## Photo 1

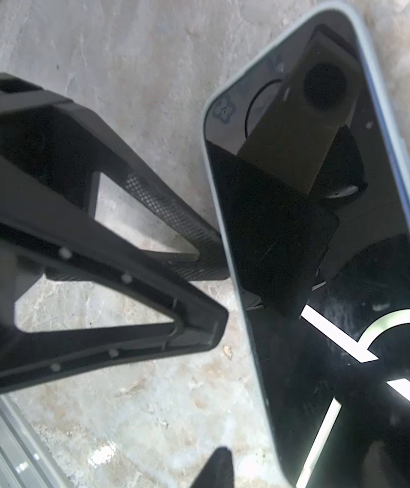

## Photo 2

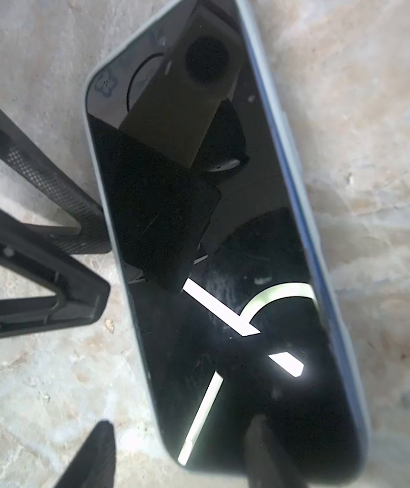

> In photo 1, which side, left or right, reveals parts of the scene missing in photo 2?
left
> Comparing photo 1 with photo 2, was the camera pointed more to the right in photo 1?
no
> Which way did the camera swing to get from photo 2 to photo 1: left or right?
left
